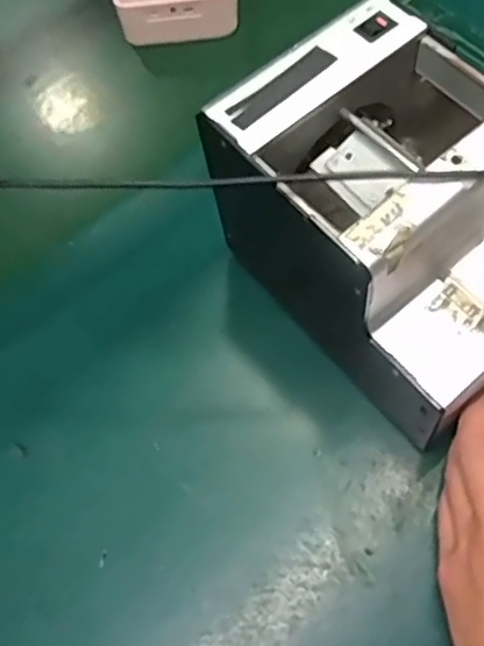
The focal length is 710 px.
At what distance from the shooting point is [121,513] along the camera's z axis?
0.425 m

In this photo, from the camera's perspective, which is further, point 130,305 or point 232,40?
point 232,40

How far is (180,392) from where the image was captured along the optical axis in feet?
1.504

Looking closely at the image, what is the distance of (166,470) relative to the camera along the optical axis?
435mm

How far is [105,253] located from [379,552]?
0.269 metres

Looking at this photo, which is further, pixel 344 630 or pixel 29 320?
pixel 29 320

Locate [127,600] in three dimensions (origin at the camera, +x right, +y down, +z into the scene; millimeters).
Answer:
(-60, 147, 402)

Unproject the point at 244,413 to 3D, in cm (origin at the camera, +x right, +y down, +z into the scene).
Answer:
(0.3, 5.4, 44.1)

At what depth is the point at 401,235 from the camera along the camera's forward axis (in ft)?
1.004

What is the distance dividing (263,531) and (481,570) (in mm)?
129

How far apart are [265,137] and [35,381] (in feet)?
0.762

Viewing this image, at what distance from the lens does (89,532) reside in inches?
16.57

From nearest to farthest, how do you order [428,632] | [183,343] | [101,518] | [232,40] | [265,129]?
[265,129]
[428,632]
[101,518]
[183,343]
[232,40]

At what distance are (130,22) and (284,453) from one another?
384 mm

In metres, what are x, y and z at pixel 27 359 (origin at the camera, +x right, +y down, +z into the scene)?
(-0.138, 0.022, 0.477)

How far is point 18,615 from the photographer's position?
1.317ft

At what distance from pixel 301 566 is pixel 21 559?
154 millimetres

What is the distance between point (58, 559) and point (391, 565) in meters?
0.183

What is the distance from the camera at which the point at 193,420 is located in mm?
447

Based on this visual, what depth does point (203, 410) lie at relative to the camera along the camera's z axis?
449 mm

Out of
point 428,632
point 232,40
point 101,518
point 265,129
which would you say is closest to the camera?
point 265,129

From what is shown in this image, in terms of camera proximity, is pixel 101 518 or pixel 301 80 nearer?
pixel 301 80

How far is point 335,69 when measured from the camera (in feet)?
1.132
